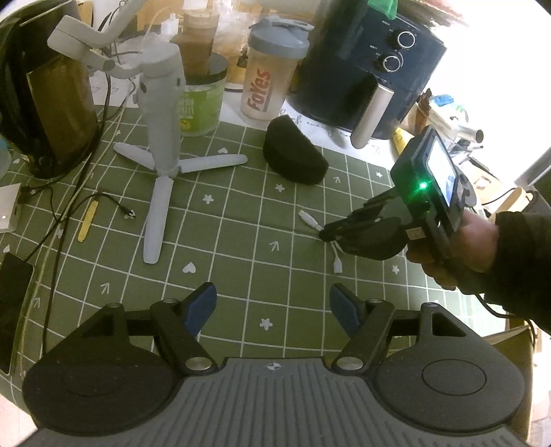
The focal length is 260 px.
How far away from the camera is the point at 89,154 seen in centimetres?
31.5

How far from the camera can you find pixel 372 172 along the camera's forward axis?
457 millimetres

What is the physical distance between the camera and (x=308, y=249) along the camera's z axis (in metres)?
0.339

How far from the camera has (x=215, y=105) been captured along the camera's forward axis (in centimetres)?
35.4

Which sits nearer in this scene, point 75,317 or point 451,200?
point 451,200

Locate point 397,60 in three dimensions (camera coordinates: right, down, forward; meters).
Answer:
(0.207, -0.282, 0.322)

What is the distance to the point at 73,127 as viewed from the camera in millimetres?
270

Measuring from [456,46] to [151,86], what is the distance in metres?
0.890

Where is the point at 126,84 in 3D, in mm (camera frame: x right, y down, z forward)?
(-310, -305, 410)

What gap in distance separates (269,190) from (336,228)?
116 mm

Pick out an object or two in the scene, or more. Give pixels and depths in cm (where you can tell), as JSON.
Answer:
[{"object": "cable", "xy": [336, 256]}, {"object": "green grid mat", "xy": [241, 241], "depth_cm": 31.9}]

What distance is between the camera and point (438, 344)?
57 millimetres

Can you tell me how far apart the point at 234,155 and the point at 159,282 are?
0.707ft

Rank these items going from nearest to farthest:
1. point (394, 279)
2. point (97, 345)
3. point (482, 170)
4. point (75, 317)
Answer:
point (97, 345)
point (75, 317)
point (394, 279)
point (482, 170)

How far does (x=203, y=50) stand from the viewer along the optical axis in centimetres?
25.4

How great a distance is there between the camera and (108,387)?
0.042 meters

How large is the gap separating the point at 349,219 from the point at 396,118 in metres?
0.314

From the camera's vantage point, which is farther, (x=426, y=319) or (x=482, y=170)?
(x=482, y=170)
